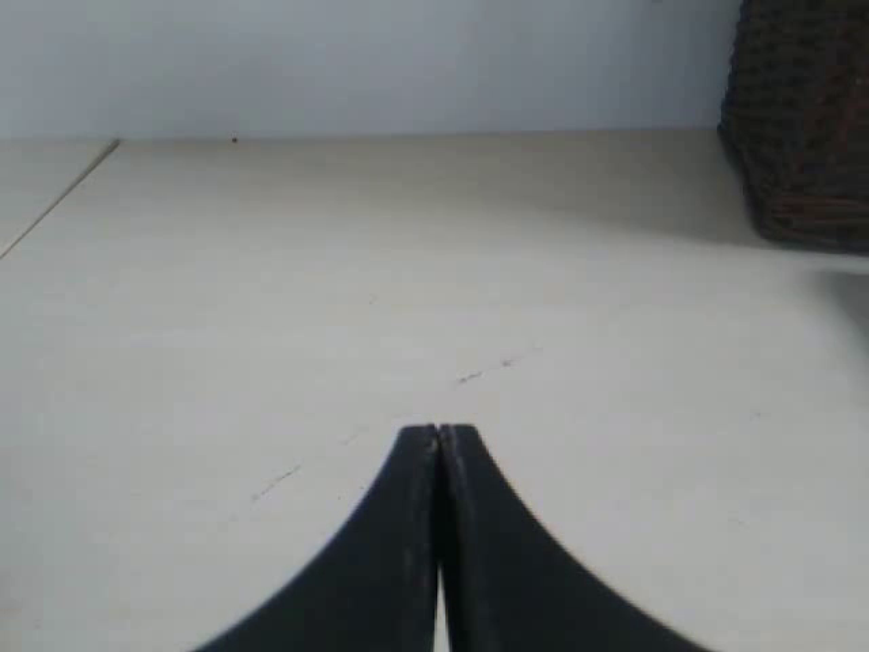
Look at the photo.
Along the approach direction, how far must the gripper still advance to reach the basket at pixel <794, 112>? 36.1 cm
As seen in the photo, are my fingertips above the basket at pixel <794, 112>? no
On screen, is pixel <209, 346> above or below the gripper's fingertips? above
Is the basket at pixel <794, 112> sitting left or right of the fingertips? right
